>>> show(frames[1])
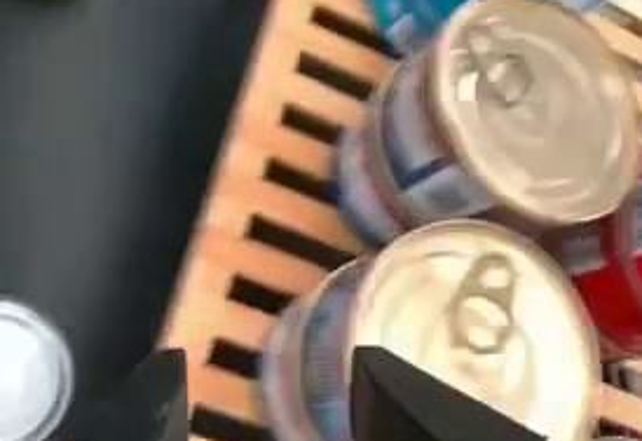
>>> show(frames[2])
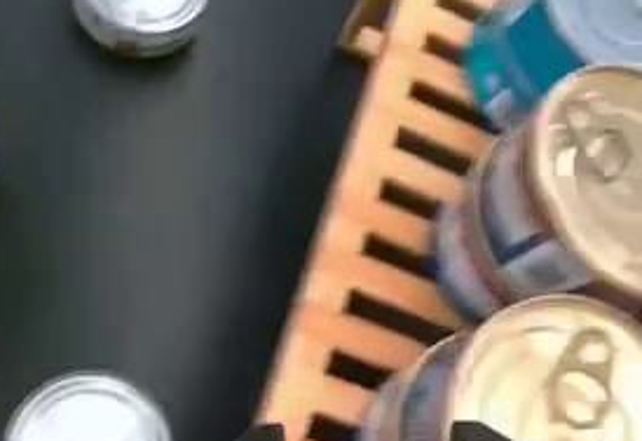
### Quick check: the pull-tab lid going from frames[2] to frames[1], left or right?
left

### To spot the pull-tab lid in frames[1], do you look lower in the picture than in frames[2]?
no

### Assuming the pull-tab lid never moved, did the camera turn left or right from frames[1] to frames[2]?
left

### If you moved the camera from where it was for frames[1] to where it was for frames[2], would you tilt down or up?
up

